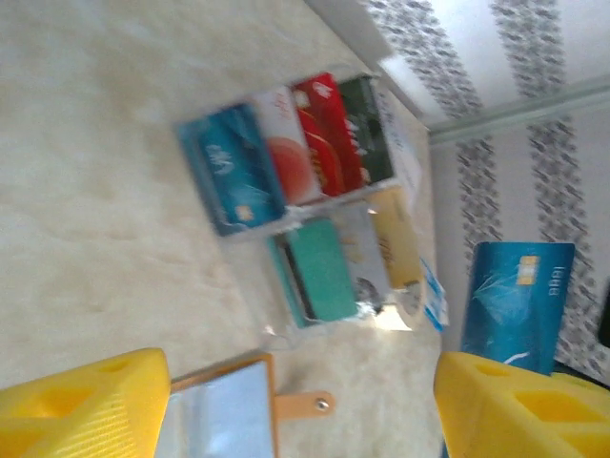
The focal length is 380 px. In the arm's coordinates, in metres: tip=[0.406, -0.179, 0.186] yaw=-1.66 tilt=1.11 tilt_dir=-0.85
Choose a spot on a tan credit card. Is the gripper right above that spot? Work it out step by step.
Tan credit card: at (395, 231)
Going straight down, the gripper lands at: (33, 344)
Error right in the picture ≈ 0.214 m
Error up in the picture ≈ 0.089 m
Picture right, in the arm's axes = (cos(yaw), sin(yaw)) = (cos(-1.66), sin(-1.66)) = (-0.089, -0.996)
Picture up, in the arm's axes = (-sin(yaw), cos(yaw)) = (0.996, -0.089)
Move = error right × picture right + error up × picture up = 0.214 × (-0.089, -0.996) + 0.089 × (0.996, -0.089) = (0.070, -0.221) m
Target = tip + move = (0.406, -0.179) + (0.070, -0.221) = (0.476, -0.400) m
Length of the move = √(0.070² + (-0.221)²) = 0.232 m
Lined up (within 0.02 m)? 0.232 ≥ 0.02, so no
